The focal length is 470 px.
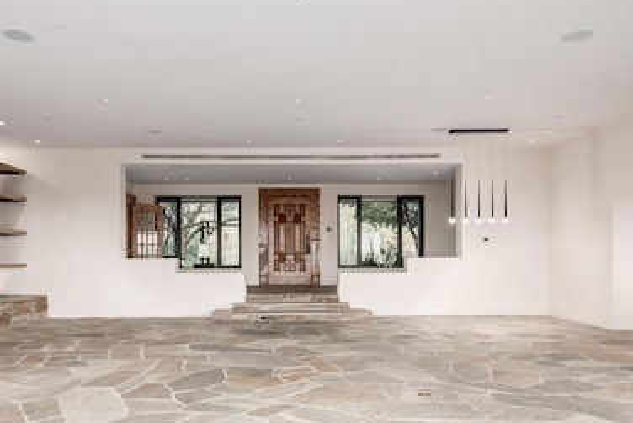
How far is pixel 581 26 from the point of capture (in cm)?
471

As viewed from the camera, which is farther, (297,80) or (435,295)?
(435,295)

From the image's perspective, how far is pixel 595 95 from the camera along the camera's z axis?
6.76 metres

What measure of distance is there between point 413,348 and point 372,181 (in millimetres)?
6502

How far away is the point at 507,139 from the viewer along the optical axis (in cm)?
914

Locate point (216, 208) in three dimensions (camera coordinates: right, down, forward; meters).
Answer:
(-2.83, -0.07, 12.96)

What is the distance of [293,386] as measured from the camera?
14.4ft

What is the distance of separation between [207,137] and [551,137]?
20.7 feet

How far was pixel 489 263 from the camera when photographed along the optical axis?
388 inches

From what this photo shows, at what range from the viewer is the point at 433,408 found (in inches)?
150

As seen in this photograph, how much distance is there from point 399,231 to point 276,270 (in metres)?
3.61

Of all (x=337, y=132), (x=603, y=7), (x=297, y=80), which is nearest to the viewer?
(x=603, y=7)

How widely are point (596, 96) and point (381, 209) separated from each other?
7032 mm

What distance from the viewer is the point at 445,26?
4.65 m

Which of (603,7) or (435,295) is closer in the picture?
(603,7)

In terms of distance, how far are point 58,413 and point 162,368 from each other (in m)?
1.57

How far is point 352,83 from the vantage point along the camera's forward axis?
6078 mm

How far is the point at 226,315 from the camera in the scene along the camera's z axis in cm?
888

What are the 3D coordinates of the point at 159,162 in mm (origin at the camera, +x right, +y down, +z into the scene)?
(-3249, -983, 9486)

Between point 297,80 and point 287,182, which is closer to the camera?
point 297,80

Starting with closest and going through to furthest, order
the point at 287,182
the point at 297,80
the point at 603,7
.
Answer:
1. the point at 603,7
2. the point at 297,80
3. the point at 287,182

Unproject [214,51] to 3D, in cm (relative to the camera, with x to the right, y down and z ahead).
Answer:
(-109, -168, 502)

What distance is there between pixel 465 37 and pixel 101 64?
3.93 metres
